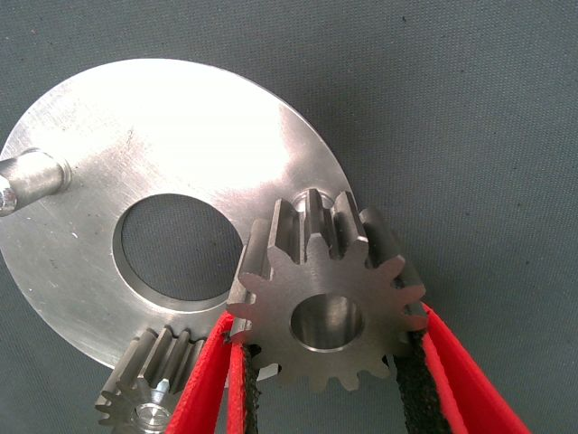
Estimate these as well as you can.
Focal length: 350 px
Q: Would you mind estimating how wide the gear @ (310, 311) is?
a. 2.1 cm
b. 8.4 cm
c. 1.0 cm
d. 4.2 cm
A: d
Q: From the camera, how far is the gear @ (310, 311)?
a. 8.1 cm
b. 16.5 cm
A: a
